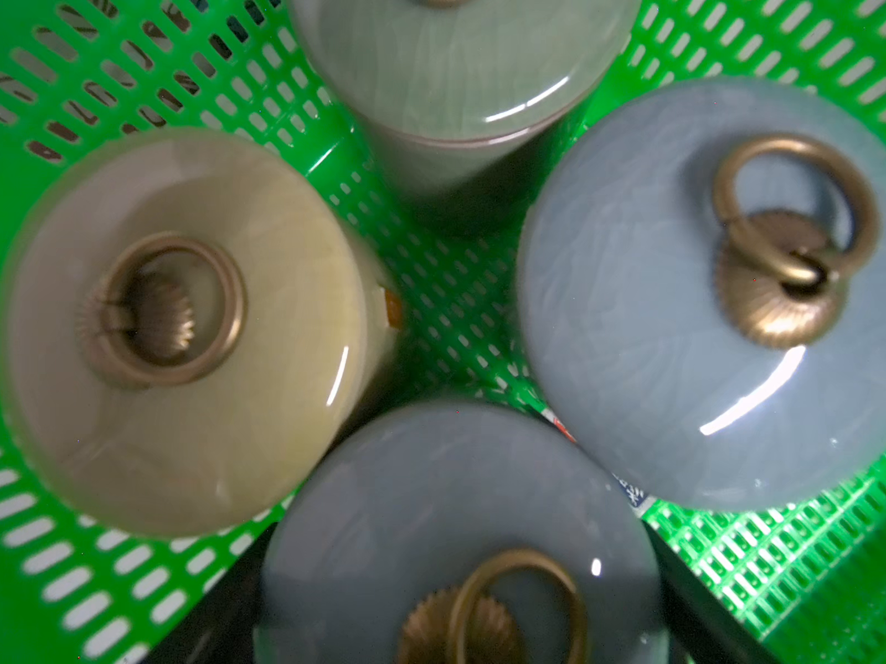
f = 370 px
[INFO] the basket at pixel <796, 575> from fingertips, gripper axes: right: 0.134 m / down: 0.061 m / forward: 0.027 m
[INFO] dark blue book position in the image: can't see any dark blue book
